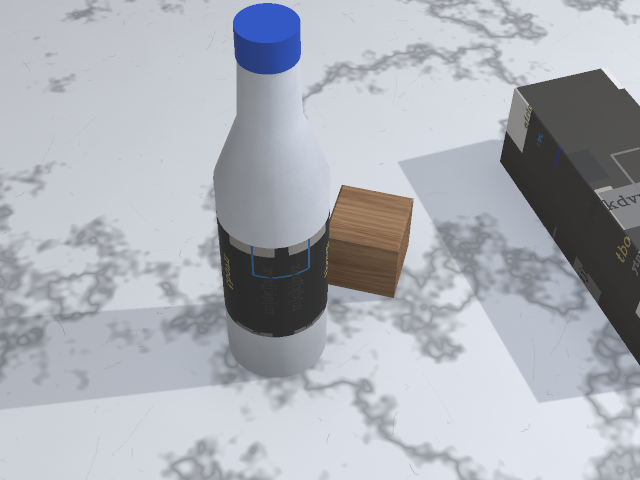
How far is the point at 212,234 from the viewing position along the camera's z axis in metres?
0.67

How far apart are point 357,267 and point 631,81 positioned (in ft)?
1.02

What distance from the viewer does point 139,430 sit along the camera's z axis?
1.854 feet

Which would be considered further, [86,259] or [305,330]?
[86,259]

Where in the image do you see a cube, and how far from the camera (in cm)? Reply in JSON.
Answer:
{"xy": [368, 240], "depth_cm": 60.2}

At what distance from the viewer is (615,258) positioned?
595 millimetres

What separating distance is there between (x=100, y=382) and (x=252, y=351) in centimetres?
9.3

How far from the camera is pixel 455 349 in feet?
1.99

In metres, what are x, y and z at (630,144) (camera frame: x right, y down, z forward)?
(0.196, -0.060, 0.629)

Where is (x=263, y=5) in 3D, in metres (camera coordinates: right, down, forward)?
(-0.025, -0.106, 0.448)

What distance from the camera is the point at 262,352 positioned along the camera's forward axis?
57.3cm

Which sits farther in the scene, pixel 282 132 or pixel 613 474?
pixel 613 474

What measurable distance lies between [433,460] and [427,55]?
36.8 centimetres

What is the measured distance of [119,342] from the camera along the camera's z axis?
606 mm

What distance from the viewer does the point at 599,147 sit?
0.63 m

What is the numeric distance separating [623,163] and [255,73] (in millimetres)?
279

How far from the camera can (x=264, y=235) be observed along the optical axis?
498 millimetres

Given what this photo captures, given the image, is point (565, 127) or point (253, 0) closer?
point (565, 127)
